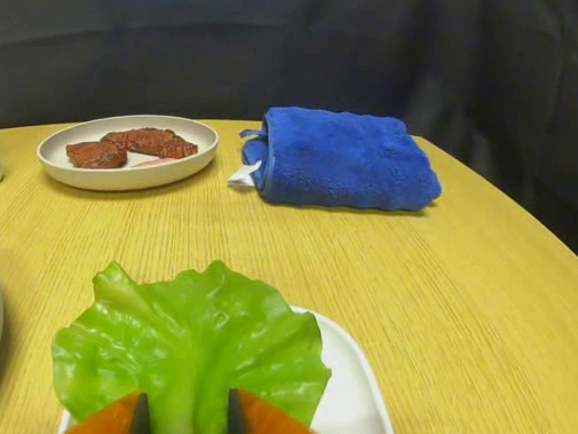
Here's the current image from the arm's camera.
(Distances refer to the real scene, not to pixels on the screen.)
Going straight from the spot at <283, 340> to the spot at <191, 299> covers 2.0 inches.
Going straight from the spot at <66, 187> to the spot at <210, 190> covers 6.1 inches.
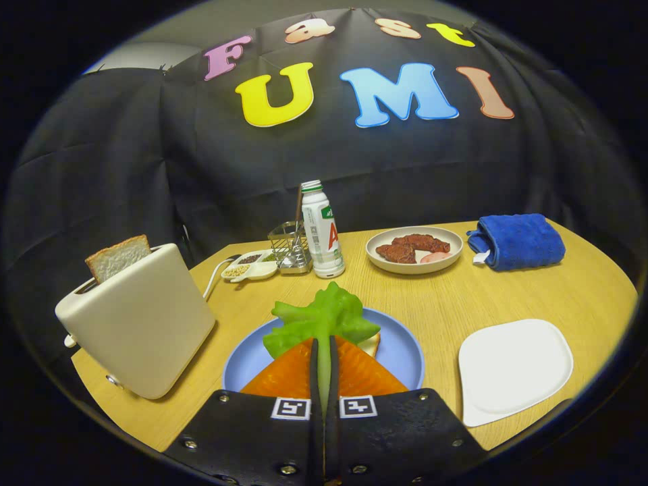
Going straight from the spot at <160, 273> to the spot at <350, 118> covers 29.1 inches.
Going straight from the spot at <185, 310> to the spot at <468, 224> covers 28.0 inches.
